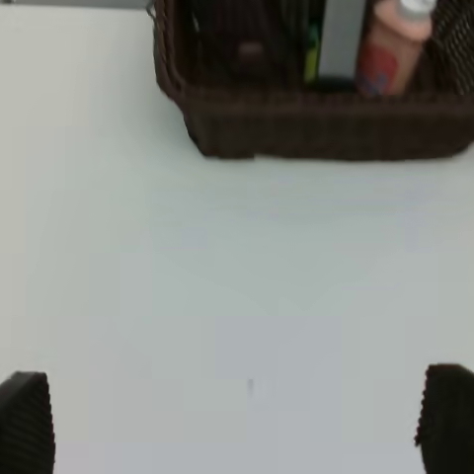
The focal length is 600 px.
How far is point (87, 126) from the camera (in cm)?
50.9
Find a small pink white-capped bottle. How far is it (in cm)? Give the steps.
Pixel: (400, 30)
Edges: (367, 36), (419, 53)
Span in the image = sqrt((419 - 367)^2 + (53 - 36)^2) = 55 px
Real span: about 4.6 cm
Distance = focal length * real span / span in the image = 600 * 4.6 / 55 = 50.2 cm
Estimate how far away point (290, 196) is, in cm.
49.4
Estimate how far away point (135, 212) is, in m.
0.475
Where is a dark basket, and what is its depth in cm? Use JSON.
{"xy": [470, 86], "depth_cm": 52.6}
